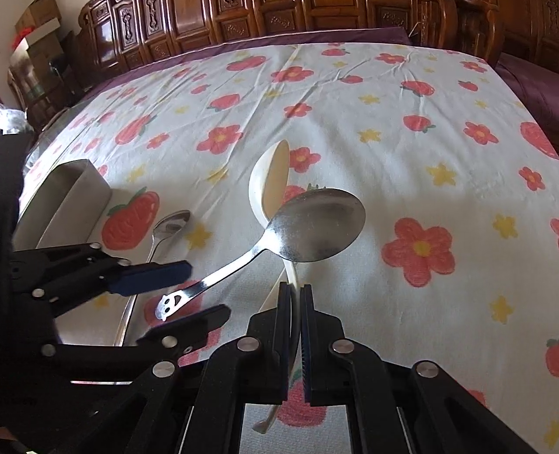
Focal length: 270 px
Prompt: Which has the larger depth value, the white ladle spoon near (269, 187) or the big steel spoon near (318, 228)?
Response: That would be the white ladle spoon.

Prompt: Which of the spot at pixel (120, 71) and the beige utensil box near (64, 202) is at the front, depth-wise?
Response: The beige utensil box near (64, 202), I think.

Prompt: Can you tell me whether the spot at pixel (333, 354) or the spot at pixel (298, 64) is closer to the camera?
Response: I'd say the spot at pixel (333, 354).

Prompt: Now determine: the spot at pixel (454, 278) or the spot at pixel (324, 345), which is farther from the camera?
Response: Probably the spot at pixel (454, 278).

